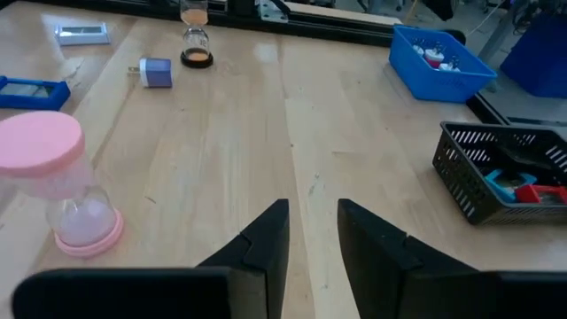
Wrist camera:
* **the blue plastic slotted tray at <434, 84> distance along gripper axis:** 33.9 centimeters
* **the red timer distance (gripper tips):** 33.3 centimeters
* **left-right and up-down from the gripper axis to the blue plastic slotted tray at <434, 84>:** Right by 20.9 centimeters, then up by 1.2 centimeters
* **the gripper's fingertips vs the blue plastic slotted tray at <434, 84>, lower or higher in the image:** Lower
